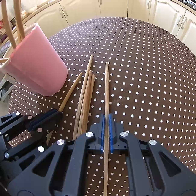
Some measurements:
**Question:** The spot at column 153, row 76 is it farther from camera than the spot at column 67, row 70? Return a boolean.
**Answer:** False

**Question:** From this vantage point, how far off is the spot at column 182, row 79, in m?
**Answer:** 0.124

**Question:** Please report the distance between the lens and the round table at pixel column 151, row 75. [m]
**Answer:** 0.140

**Question:** What distance separates the round table at pixel column 151, row 75 from the spot at column 51, row 125, in m?
**Answer:** 0.183

**Question:** Camera-to-spot at column 179, row 45 range, in m?
**Answer:** 0.148

**Question:** Compute the depth of the spot at column 55, row 96 in camera coordinates. [m]
**Answer:** 0.161

